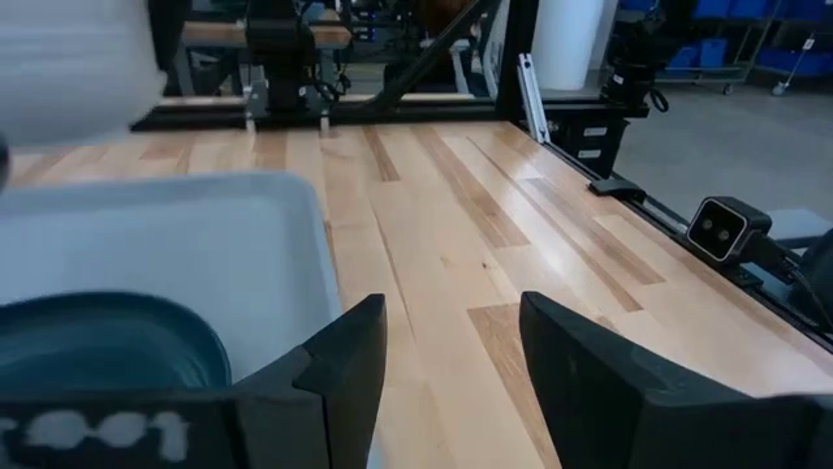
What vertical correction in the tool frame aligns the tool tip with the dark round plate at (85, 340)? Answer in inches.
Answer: 3.2 in down in the tool frame.
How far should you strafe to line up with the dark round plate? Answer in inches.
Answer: 8.0 in left or so.
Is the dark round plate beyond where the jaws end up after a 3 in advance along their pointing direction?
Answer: Yes.
